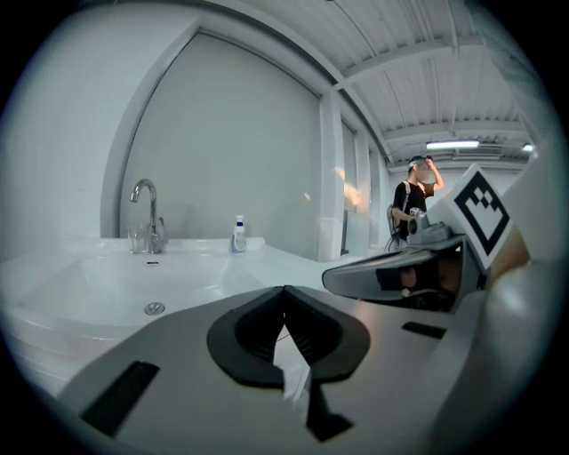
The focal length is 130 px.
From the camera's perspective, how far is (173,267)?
37.7 centimetres

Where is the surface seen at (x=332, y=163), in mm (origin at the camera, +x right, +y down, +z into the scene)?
(505, -633, 1258)

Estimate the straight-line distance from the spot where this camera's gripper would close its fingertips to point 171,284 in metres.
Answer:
0.46

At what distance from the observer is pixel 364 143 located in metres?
1.84

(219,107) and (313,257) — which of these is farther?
(313,257)

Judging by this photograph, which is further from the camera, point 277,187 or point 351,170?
point 351,170

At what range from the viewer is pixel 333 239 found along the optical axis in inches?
50.35

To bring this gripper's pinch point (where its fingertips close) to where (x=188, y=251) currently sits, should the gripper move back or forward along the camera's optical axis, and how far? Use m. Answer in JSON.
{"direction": "forward", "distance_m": 0.372}

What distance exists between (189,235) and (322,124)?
169.4 cm

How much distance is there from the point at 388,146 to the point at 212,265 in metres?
3.89

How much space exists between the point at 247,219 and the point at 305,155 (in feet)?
2.69

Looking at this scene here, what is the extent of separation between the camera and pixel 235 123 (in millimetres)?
737

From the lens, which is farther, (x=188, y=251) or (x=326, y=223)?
(x=326, y=223)

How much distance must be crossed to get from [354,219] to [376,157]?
5.399ft

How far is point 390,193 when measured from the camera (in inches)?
122.43

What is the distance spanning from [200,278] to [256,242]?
34.1 cm

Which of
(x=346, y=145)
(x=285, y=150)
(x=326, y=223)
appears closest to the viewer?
(x=285, y=150)

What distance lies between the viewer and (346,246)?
6.810 feet

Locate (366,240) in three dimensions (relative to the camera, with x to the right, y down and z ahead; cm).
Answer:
(130.5, 23.3, 187.7)

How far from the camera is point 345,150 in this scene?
67.84 inches

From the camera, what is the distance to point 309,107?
1.20m

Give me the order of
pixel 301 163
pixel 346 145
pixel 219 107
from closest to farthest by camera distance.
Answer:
pixel 219 107 → pixel 301 163 → pixel 346 145

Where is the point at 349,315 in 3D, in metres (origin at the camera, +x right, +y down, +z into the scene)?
(0.036, 0.048, 0.059)

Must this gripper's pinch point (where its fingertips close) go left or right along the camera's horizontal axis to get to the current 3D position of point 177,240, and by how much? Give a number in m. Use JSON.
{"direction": "left", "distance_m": 0.456}

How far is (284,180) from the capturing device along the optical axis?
1026 mm

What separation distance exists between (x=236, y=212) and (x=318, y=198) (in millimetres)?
847

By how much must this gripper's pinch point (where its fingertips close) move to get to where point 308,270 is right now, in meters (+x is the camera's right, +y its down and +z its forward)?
(0.074, 0.089, 0.295)
